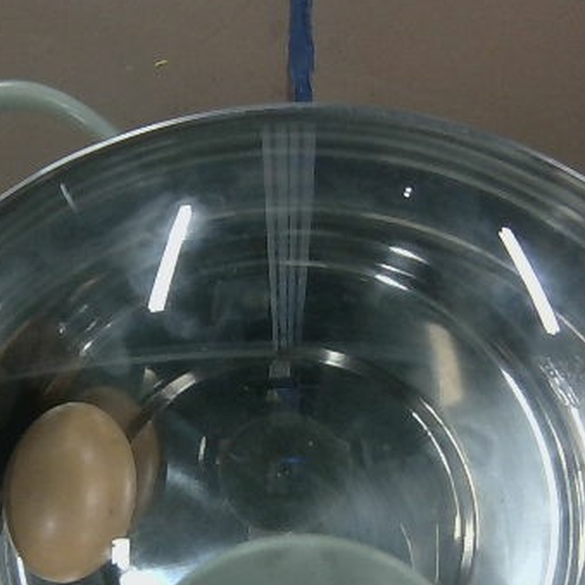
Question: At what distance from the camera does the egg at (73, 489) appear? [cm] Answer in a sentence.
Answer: Measured from the camera, the egg at (73, 489) is 24.6 centimetres away.

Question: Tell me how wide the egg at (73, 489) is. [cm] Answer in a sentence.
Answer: To fit around the egg at (73, 489), the fingers should spread 4.1 centimetres.

